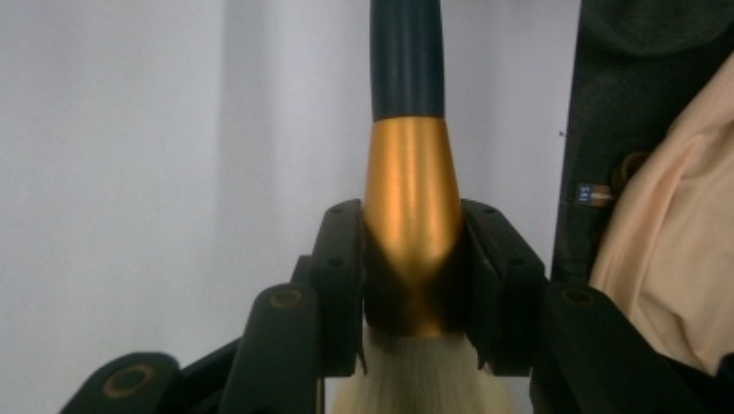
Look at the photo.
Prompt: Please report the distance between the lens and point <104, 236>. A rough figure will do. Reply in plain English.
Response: About 142 mm from the camera.

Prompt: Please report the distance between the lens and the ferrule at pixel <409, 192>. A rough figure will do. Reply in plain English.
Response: About 72 mm from the camera.

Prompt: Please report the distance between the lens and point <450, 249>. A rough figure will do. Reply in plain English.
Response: About 74 mm from the camera.

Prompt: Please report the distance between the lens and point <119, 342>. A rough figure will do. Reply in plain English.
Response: About 143 mm from the camera.

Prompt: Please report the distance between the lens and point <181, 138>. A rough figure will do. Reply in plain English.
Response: About 147 mm from the camera.

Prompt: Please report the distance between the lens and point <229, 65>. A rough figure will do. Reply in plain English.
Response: About 150 mm from the camera.

